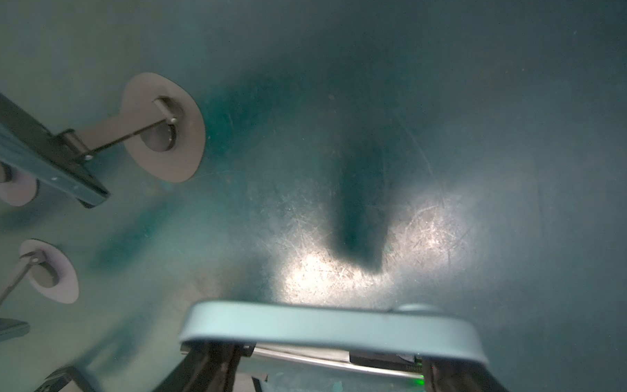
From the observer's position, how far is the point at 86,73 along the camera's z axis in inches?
8.74

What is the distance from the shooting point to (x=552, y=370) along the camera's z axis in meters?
0.186

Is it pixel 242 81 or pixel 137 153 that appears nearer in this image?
pixel 242 81

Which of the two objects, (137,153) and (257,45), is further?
(137,153)

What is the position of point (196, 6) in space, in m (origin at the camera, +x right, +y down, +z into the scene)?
(-0.089, -0.134, 0.180)

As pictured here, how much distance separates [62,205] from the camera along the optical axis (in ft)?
0.914

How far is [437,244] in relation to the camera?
18.1 centimetres

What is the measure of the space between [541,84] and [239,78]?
0.681 ft

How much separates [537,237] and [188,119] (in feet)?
0.949

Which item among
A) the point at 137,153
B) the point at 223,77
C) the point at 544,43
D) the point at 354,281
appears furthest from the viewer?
the point at 137,153

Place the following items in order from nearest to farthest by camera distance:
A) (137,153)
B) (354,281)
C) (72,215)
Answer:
(354,281) < (137,153) < (72,215)

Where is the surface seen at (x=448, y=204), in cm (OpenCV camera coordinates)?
(10.2, 0.6, 17.0)

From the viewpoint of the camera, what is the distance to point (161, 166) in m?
0.228

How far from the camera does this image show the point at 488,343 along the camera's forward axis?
0.636ft

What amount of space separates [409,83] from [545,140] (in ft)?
0.311

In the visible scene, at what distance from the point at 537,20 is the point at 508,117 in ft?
0.170

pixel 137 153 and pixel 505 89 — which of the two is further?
pixel 137 153

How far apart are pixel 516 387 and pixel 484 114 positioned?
22.4 cm

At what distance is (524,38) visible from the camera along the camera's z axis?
0.436ft

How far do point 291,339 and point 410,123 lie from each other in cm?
15.1

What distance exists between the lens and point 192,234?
0.799ft

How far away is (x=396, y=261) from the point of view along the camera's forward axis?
0.637 ft

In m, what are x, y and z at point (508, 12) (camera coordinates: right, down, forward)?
(0.117, -0.102, 0.131)
